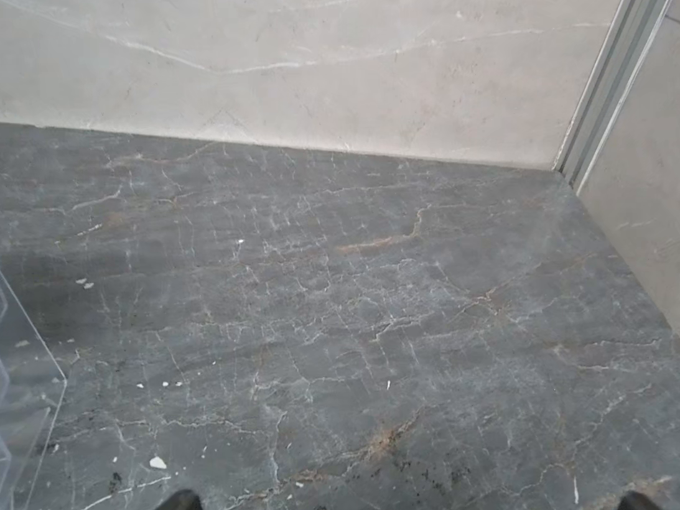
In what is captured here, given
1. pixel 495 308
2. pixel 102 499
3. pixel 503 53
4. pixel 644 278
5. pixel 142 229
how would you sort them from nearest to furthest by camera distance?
pixel 102 499 < pixel 495 308 < pixel 142 229 < pixel 644 278 < pixel 503 53

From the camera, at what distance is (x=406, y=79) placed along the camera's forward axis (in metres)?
0.487

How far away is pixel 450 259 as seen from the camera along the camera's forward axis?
374 mm

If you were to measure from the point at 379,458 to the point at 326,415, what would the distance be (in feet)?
0.136

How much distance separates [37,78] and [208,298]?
33.3cm

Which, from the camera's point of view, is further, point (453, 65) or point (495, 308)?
point (453, 65)

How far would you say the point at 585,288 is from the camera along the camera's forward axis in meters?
0.353

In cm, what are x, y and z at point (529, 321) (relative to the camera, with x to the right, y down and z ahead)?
(15.6, 5.2, 32.2)

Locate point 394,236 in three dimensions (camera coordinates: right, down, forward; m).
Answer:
(0.053, -0.016, 0.394)

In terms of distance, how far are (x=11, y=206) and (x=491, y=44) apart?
0.474 m

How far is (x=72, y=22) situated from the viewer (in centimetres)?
46.6

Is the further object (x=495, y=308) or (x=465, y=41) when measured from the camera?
(x=465, y=41)

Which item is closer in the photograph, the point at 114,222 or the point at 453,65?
the point at 114,222

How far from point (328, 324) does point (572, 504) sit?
7.54 inches

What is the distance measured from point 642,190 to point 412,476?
1.332 feet

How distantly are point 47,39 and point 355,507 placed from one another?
499 millimetres

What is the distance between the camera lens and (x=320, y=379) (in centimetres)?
28.0

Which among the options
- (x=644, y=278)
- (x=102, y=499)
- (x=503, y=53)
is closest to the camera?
(x=102, y=499)

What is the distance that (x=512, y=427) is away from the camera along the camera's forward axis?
0.841 feet

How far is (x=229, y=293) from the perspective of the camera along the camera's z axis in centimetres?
33.3

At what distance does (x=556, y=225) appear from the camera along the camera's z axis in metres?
0.423

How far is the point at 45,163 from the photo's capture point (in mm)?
441

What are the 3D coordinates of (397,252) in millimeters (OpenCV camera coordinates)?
(54, -2, 378)
